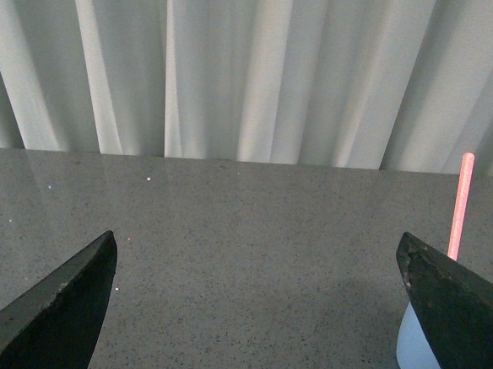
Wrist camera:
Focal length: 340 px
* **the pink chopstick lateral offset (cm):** right: 20.2
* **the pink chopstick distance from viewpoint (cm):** 30.1
